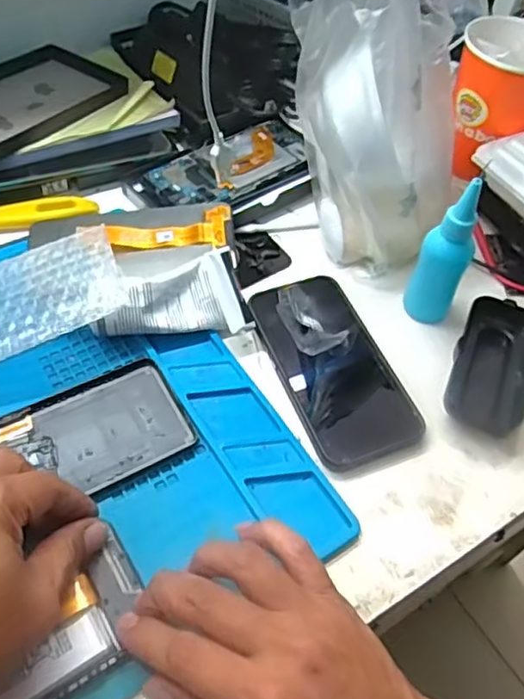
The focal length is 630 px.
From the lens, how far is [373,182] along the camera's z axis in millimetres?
444

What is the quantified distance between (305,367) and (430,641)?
21.15 inches

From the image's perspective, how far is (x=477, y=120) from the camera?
0.528 m

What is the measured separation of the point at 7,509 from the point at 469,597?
97.7 centimetres

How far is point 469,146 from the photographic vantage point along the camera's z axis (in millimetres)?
546

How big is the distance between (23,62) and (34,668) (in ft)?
1.720

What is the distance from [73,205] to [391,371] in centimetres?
29.2

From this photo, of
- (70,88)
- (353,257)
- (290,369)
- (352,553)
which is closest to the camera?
(352,553)

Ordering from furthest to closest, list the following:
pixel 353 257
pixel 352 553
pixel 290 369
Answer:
pixel 290 369
pixel 353 257
pixel 352 553

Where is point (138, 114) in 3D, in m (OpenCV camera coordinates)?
(-0.110, -0.211, 0.554)

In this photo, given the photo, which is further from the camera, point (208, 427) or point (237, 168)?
point (237, 168)

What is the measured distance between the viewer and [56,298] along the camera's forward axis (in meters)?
0.412

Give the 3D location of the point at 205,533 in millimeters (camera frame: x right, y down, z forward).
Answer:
(-33, 107, 376)

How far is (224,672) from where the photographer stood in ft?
0.924

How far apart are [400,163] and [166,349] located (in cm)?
21.1

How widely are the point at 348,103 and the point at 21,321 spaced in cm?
26.5

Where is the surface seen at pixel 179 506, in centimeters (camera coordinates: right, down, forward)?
(-5.0, 9.4, 38.4)

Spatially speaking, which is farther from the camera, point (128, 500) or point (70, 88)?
point (70, 88)

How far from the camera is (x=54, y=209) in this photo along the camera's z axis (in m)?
0.513

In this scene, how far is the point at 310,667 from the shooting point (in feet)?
0.925

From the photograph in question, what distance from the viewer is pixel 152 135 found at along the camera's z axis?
56.2 cm

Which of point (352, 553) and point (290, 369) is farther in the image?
point (290, 369)

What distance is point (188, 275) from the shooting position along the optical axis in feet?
1.473
